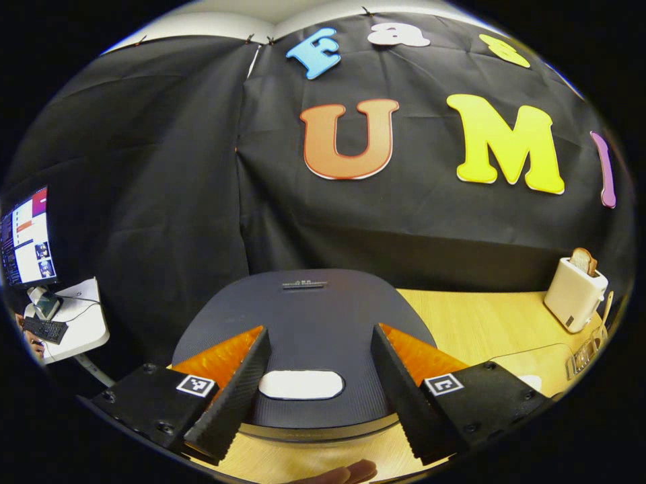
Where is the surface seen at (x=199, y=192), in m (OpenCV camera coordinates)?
(-0.428, -0.195, 0.633)

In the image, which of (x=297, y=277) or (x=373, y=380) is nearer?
(x=373, y=380)

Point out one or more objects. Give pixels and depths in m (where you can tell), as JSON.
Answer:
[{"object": "dark rice cooker lid", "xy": [305, 302], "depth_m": 0.198}, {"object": "white button", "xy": [301, 384], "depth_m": 0.100}, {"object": "toaster", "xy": [576, 292]}]

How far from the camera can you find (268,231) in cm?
73.3

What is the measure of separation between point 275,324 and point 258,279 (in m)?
0.094

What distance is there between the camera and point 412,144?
1.504ft

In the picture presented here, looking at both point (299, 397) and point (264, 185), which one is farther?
point (264, 185)

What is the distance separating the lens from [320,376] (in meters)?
0.108

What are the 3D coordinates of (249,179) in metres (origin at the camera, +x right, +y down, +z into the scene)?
(-0.263, -0.253, 0.701)

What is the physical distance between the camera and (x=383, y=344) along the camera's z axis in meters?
0.112

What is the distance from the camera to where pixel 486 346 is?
264mm

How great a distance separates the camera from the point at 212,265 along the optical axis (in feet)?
2.282

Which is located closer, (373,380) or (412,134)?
(373,380)

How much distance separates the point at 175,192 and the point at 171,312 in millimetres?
496

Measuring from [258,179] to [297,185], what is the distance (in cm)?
16.7

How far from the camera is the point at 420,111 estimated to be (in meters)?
0.421

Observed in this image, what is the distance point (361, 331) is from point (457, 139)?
0.530 meters

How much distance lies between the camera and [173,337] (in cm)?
61.9
